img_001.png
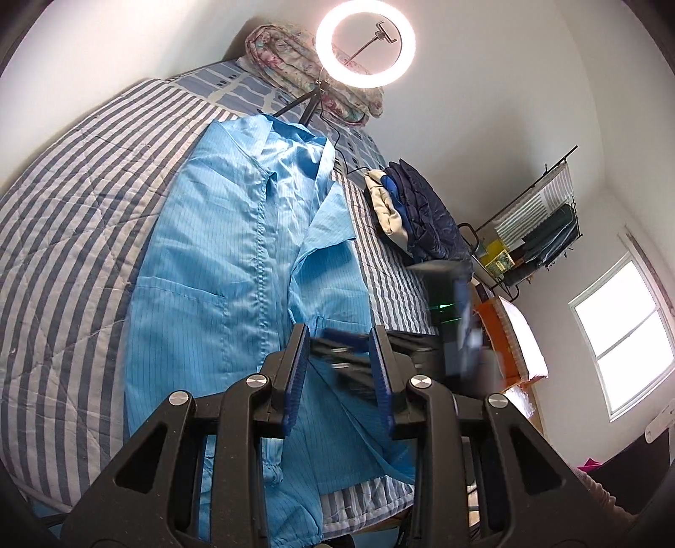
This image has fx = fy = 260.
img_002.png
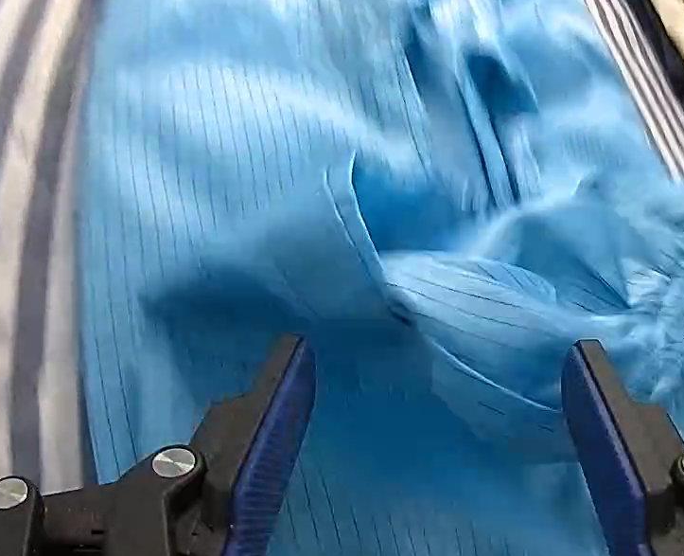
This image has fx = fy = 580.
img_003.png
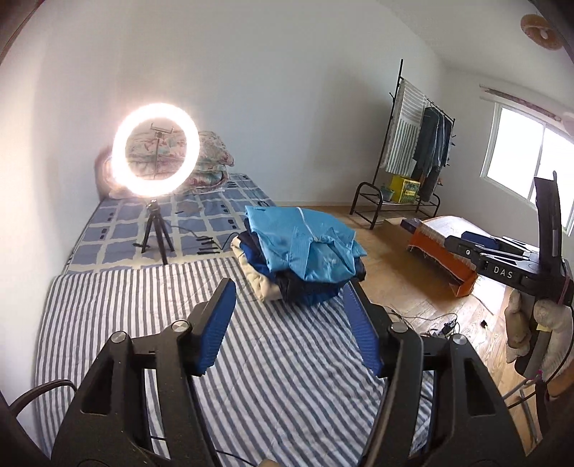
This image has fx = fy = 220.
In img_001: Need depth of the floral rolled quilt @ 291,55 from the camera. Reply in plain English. The depth of the floral rolled quilt @ 291,55 is 881 millimeters.
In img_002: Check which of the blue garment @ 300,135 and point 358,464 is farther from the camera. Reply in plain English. Comparing how far the blue garment @ 300,135 and point 358,464 are from the camera, the farther is the blue garment @ 300,135.
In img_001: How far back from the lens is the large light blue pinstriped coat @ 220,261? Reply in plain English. The depth of the large light blue pinstriped coat @ 220,261 is 272 millimeters.
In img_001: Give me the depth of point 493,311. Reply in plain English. Looking through the camera, point 493,311 is about 1719 millimeters away.
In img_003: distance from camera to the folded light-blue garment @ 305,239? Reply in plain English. Looking through the camera, the folded light-blue garment @ 305,239 is about 609 millimeters away.
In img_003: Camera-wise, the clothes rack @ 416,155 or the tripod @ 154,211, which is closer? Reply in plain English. Measured from the camera, the closer of the clothes rack @ 416,155 and the tripod @ 154,211 is the tripod.
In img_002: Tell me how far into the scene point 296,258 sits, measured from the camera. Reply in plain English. The estimated depth of point 296,258 from the camera is 146 millimeters.
